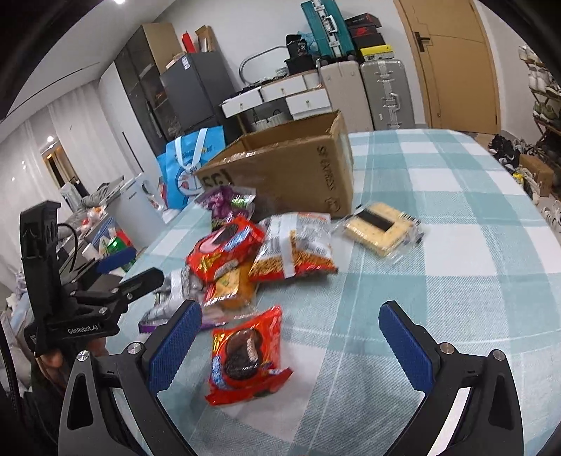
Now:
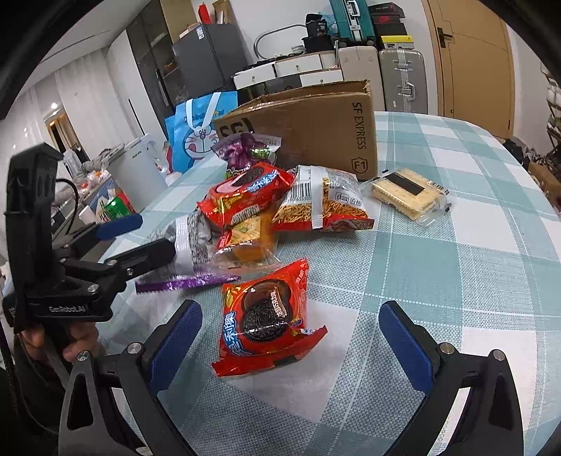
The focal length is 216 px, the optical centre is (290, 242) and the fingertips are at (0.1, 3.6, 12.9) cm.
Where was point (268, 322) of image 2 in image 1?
[244, 364]
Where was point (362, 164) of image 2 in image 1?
[335, 203]
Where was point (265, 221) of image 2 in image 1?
[244, 274]
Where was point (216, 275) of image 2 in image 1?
[206, 321]
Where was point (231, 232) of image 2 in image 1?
[215, 286]
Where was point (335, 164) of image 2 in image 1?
[310, 206]
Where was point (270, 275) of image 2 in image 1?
[246, 324]
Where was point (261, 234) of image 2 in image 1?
[239, 287]
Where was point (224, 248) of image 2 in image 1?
[210, 301]
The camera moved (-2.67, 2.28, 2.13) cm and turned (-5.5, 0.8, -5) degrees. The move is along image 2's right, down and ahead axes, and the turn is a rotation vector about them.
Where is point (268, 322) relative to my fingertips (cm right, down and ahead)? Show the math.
Match in image 1: (244, 364)
Lens distortion: too large to triangulate
Depth ~ 10.4 cm
Right of the camera ~ -1.1 cm
Down from the camera ~ 4.1 cm
Offset = (right, down, depth) - fingertips = (-1.1, 4.1, 10.4) - (0.1, 3.6, 12.9) = (-1.2, 0.5, -2.5) cm
If I closed now, would that point be between the fingertips? maybe
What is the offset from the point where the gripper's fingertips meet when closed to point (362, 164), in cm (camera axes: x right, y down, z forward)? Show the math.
Match in image 1: (335, 203)
Lens distortion: too large to triangulate
Depth ~ 21.6 cm
Right of the camera ~ 7.9 cm
Down from the camera ~ -8.5 cm
Offset = (right, down, depth) - fingertips = (7.9, -8.5, 21.6) - (0.1, 3.6, 12.9) = (7.8, -12.1, 8.7) cm
If I closed now, would that point be between the fingertips? no
